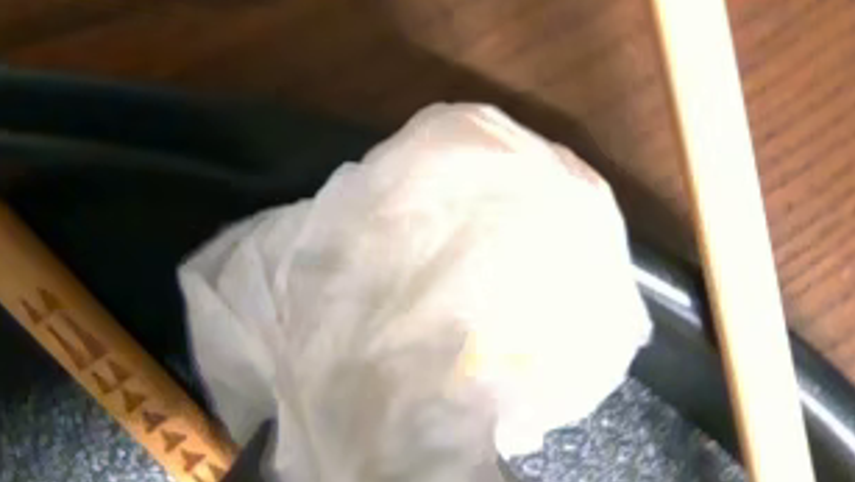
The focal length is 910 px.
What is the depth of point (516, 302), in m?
0.081
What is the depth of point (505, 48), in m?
0.123
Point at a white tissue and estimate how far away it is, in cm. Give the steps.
Position in the image: (416, 313)
Endpoints: (274, 459), (625, 247)
Size in pixels = sqrt((625 - 274)**2 + (459 - 247)**2) = 410 px
True size ~ 3.9 cm
Depth = focal length * true size / size in pixels = 910 * 3.9 / 410 = 8.7 cm
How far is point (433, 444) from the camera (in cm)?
7.6
